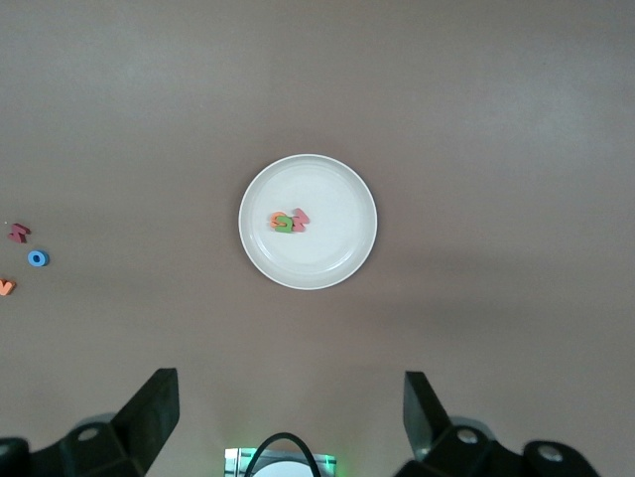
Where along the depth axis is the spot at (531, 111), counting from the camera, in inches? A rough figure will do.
21
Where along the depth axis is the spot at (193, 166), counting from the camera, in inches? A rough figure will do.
22
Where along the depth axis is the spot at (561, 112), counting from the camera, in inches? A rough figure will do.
21
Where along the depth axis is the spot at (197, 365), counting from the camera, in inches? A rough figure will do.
25
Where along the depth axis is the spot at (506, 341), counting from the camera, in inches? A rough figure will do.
25
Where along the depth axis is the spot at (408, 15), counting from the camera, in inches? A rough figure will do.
20
